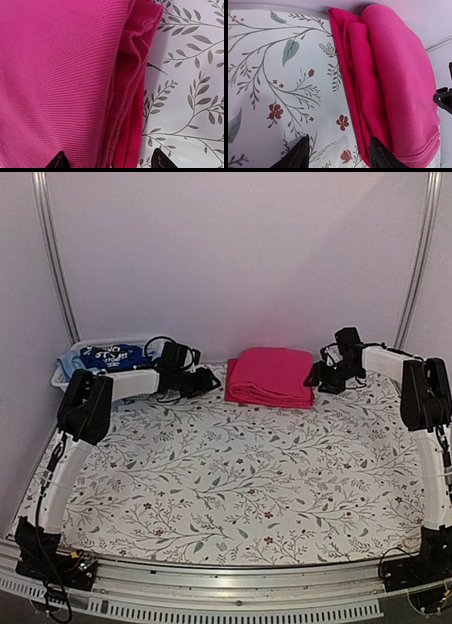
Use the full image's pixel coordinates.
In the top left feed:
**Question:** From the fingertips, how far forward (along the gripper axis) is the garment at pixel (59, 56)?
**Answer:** 2.5 cm

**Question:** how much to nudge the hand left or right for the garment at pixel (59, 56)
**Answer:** 2.9 cm left

